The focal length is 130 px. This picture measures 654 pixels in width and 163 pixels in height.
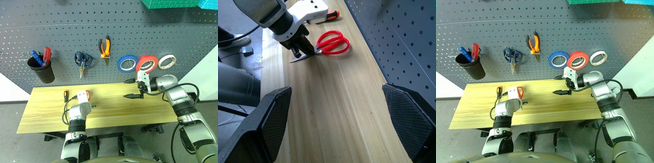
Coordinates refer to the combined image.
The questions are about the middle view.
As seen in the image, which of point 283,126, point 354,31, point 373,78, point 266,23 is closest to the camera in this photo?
point 283,126

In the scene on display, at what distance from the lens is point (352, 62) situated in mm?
344

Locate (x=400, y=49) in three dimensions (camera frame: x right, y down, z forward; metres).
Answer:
(0.144, -0.061, 0.255)

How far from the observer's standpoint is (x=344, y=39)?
369 millimetres

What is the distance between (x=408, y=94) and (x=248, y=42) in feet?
4.855

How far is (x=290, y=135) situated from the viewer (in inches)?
9.96

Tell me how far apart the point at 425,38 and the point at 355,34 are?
0.220m

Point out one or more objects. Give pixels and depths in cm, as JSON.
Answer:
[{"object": "red-handled scissors", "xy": [329, 43], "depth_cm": 37.5}]

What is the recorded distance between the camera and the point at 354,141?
24.7 cm

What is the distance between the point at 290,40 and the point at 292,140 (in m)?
0.196

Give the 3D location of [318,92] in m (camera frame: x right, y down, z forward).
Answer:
(-0.015, 0.026, 0.300)

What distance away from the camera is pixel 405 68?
253 millimetres

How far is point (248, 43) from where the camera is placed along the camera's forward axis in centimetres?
126.9

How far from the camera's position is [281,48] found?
1.221ft

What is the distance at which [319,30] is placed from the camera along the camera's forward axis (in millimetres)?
407

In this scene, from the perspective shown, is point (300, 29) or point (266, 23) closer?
point (266, 23)

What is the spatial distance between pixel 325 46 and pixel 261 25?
18.8 cm

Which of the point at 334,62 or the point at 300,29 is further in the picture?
the point at 334,62
